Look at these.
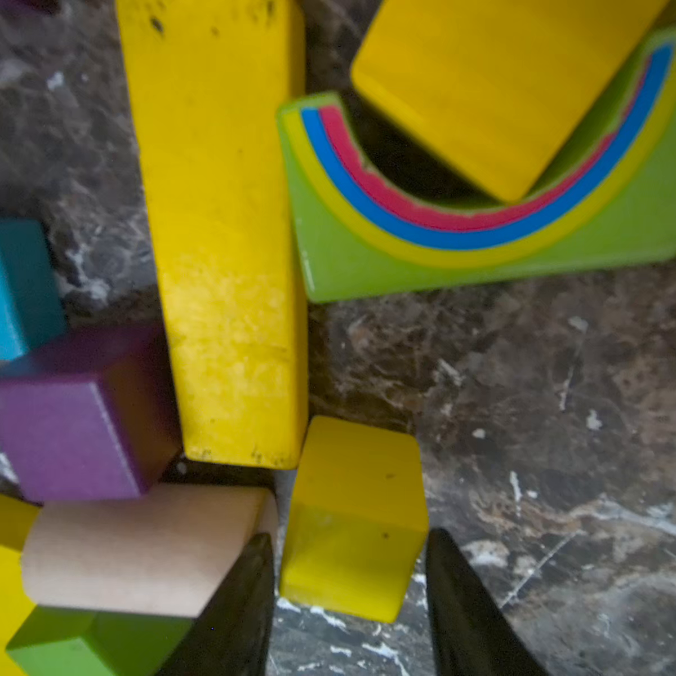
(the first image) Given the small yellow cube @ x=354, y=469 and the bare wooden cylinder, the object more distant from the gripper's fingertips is the bare wooden cylinder.
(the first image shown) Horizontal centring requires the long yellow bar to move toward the right.
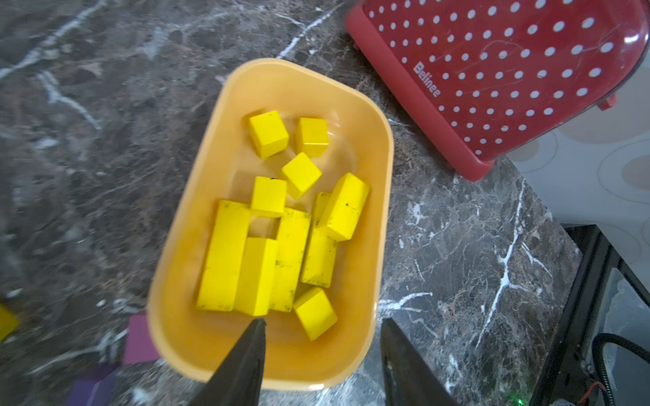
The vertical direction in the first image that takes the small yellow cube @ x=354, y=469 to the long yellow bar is up.
